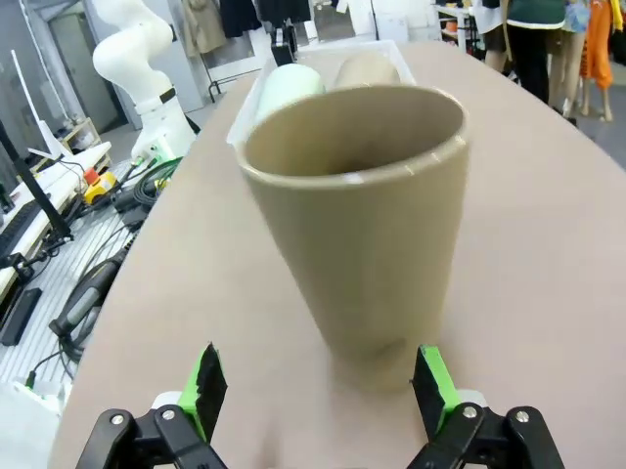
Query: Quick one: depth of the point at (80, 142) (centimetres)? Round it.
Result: Close to 268 cm.
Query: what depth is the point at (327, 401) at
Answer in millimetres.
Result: I'd say 207 mm.
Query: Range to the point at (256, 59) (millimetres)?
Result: Approximately 3610 mm.
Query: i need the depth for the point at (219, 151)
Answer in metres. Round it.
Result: Estimated at 0.53 m.
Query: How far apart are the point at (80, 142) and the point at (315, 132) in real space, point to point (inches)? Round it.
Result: The distance is about 136 in.
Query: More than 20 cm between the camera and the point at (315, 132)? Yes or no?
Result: No.
